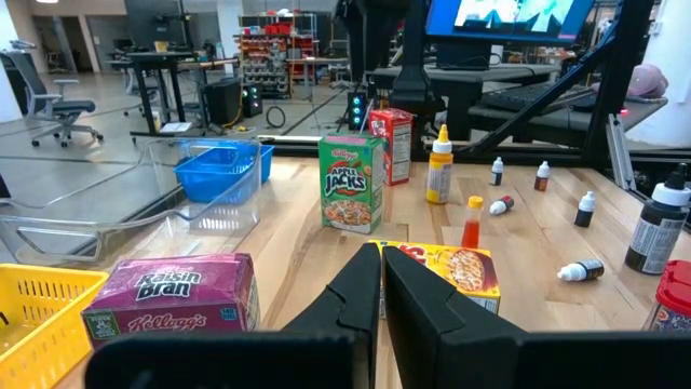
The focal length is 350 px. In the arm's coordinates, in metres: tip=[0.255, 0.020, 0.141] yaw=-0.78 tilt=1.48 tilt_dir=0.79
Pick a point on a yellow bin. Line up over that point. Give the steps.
Yellow bin: pixel (46, 293)
Where the gripper would land: below the image
Offset right in the image ≈ -0.299 m
Offset up in the image ≈ 0.168 m
Image right, in the arm's axes = (cos(yaw), sin(yaw)) = (cos(-0.78), sin(-0.78)) = (0.711, -0.703)
Image up, in the arm's axes = (-sin(yaw), cos(yaw)) = (0.703, 0.711)
Move = offset right * image right + offset up * image up = -0.299 * (0.711, -0.703) + 0.168 * (0.703, 0.711) = (-0.094, 0.330) m
New position = tip + move = (0.255, 0.020) + (-0.094, 0.330) = (0.161, 0.350) m
Distance to move = sqrt((-0.094)^2 + 0.330^2) = 0.343 m
Lined up to begin with (within 0.02 m)? 0.343 >= 0.02, so no
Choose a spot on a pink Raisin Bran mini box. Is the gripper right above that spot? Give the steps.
Pink Raisin Bran mini box: pixel (190, 293)
Where the gripper would land: below the image
Offset right in the image ≈ -0.091 m
Offset up in the image ≈ 0.049 m
Image right, in the arm's axes = (cos(yaw), sin(yaw)) = (cos(-0.78), sin(-0.78)) = (0.711, -0.703)
Image up, in the arm's axes = (-sin(yaw), cos(yaw)) = (0.703, 0.711)
Move = offset right * image right + offset up * image up = -0.091 * (0.711, -0.703) + 0.049 * (0.703, 0.711) = (-0.030, 0.099) m
New position = tip + move = (0.255, 0.020) + (-0.030, 0.099) = (0.225, 0.119) m
Distance to move = sqrt((-0.030)^2 + 0.099^2) = 0.103 m
Lined up (within 0.02 m)? 0.103 >= 0.02, so no
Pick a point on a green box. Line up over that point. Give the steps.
Green box: pixel (351, 152)
Where the gripper would land: below the image
Offset right in the image ≈ -0.007 m
Offset up in the image ≈ 0.343 m
Image right, in the arm's axes = (cos(yaw), sin(yaw)) = (cos(-0.78), sin(-0.78)) = (0.711, -0.703)
Image up, in the arm's axes = (-sin(yaw), cos(yaw)) = (0.703, 0.711)
Move = offset right * image right + offset up * image up = -0.007 * (0.711, -0.703) + 0.343 * (0.703, 0.711) = (0.236, 0.249) m
New position = tip + move = (0.255, 0.020) + (0.236, 0.249) = (0.491, 0.269) m
Distance to move = sqrt(0.236^2 + 0.249^2) = 0.343 m
Lined up to begin with (within 0.02 m)? 0.343 >= 0.02, so no
